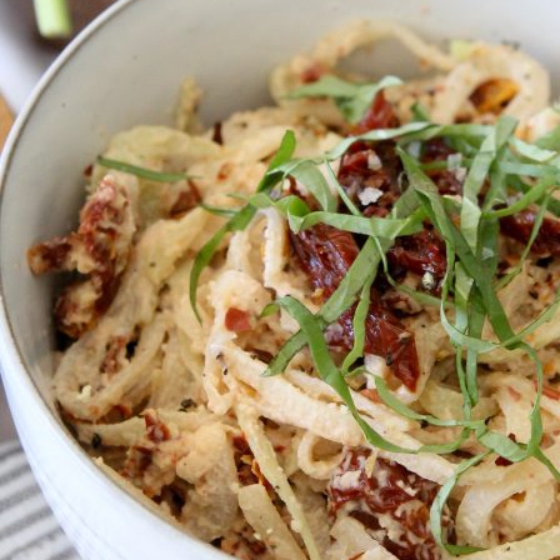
| dist the creamy pasta dish seen at (x=425, y=323) to the shredded basil garnish seen at (x=466, y=263) | 0.012 m. |
